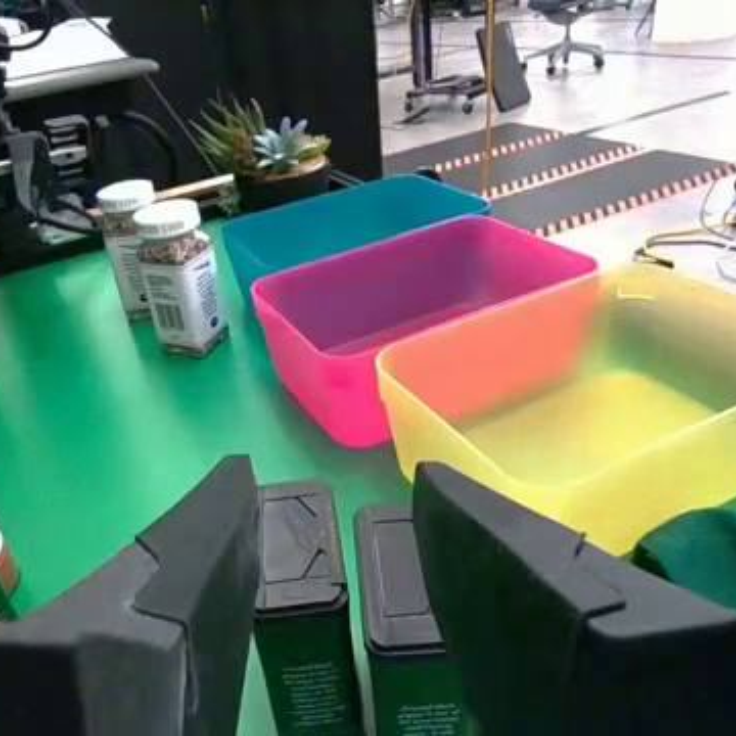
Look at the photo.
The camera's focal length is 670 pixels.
To sit at the horizontal centre of the frame, the yellow bin at (622, 397) should move left.
In the image, the sideways direction away from the pink bin at (350, 303) for the gripper is left.
